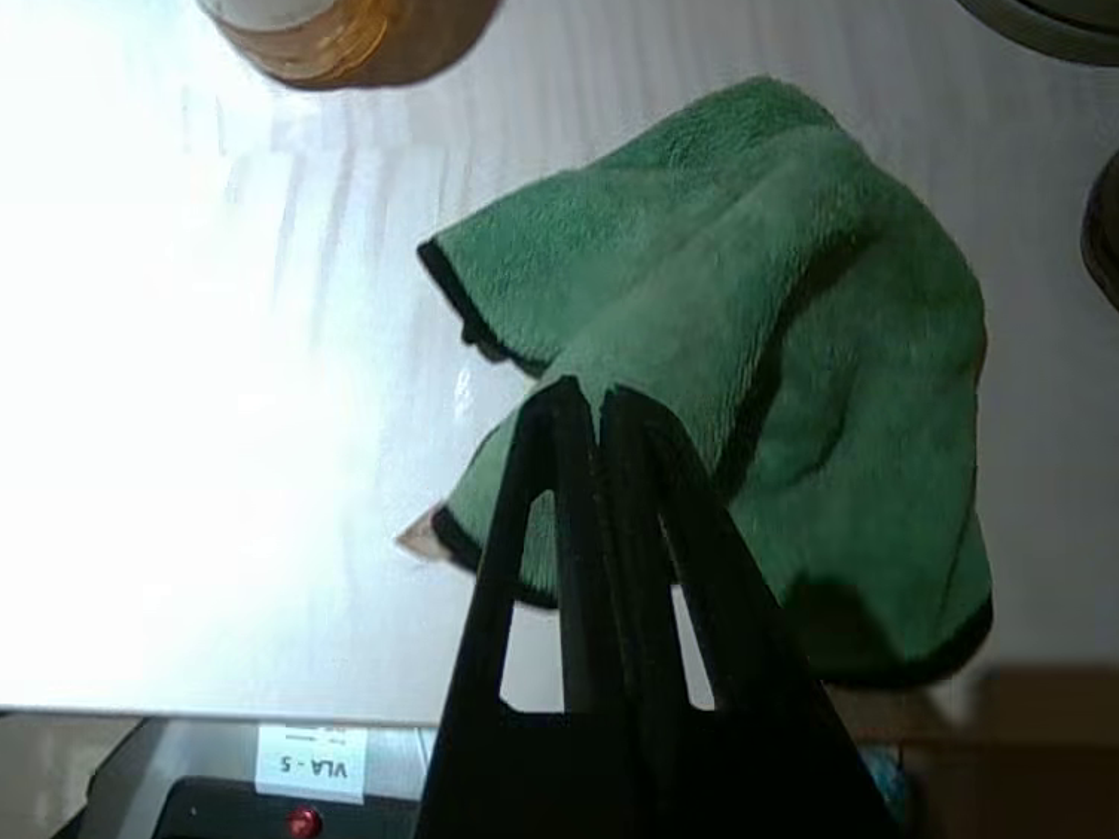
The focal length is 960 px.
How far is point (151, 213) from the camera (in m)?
0.36
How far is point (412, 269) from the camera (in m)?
0.35
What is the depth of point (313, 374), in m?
0.35
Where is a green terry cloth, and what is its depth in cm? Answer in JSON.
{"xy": [725, 272], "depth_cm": 24.8}
